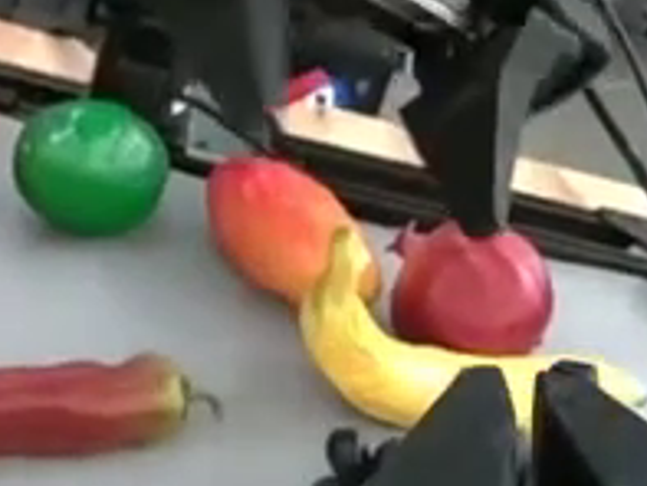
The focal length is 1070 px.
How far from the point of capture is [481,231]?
0.304 metres

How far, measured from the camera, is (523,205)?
72.3 centimetres

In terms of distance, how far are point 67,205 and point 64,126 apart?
1.50 inches

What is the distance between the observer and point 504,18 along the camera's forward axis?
0.340m

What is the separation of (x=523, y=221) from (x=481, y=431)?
2.113 feet

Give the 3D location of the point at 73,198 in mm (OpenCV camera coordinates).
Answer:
(-119, -21, 534)

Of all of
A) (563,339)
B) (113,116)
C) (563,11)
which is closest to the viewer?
(563,11)

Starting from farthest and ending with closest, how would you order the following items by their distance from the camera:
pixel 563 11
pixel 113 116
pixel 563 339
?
pixel 563 339 → pixel 113 116 → pixel 563 11

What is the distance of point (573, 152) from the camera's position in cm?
317.2

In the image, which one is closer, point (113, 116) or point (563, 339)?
point (113, 116)

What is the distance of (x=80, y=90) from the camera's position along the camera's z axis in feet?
2.232

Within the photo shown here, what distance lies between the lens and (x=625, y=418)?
0.293 feet

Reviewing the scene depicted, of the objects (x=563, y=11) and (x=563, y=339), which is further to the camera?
(x=563, y=339)

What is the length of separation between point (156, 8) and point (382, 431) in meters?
0.263

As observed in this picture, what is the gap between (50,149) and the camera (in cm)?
52.8

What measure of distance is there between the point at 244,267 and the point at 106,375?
0.140m

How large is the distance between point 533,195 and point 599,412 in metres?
0.663

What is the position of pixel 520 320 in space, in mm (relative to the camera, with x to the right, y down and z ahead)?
(97, 38, 516)

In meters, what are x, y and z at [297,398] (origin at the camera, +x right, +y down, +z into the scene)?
(-0.011, 0.071, 0.494)

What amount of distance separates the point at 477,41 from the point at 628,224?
1.431 ft

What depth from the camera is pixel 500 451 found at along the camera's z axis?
0.083m

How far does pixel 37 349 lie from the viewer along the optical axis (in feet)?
1.565
